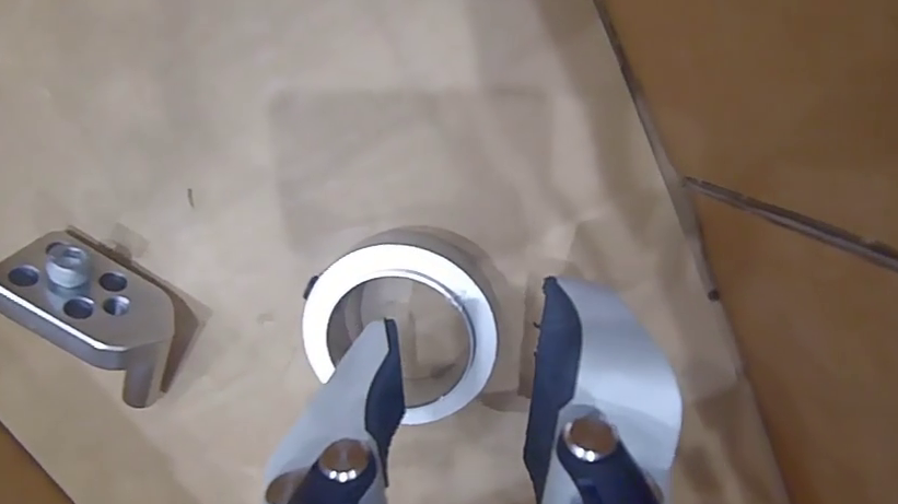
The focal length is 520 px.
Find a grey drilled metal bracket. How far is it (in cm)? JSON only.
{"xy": [61, 289], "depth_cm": 12.6}
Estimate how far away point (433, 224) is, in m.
0.132
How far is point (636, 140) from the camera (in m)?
0.122
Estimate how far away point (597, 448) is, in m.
0.079
